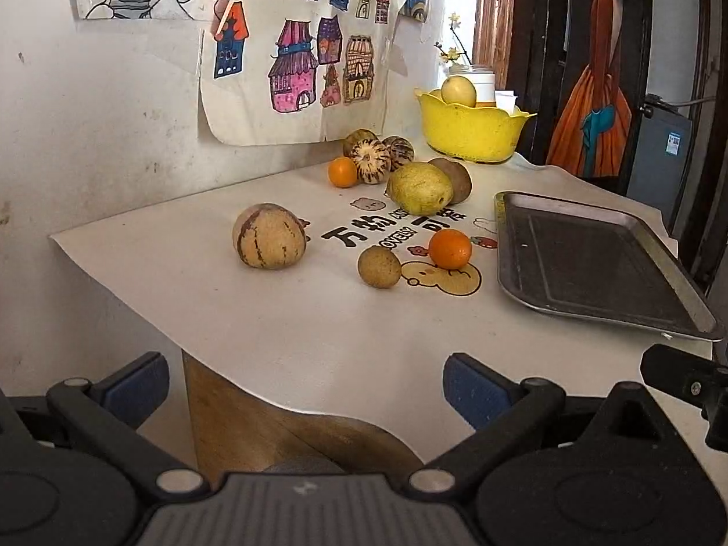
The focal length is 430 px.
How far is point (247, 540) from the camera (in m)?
0.048
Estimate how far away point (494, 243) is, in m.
0.376
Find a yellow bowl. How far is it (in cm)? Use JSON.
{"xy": [473, 128], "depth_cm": 62.3}
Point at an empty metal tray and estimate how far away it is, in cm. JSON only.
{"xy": [592, 265], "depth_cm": 34.4}
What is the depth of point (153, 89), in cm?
35.1
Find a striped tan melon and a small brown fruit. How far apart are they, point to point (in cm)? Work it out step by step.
Striped tan melon: pixel (270, 236), depth ≈ 28.2 cm
Small brown fruit: pixel (379, 266), depth ≈ 27.9 cm
Offset in the image plane ≈ 7.3 cm
Depth offset = 28.2 − 27.9 = 0.3 cm
Distance = √(offset in the image plane² + depth offset²) = √(7.3² + 0.3²) = 7.3 cm
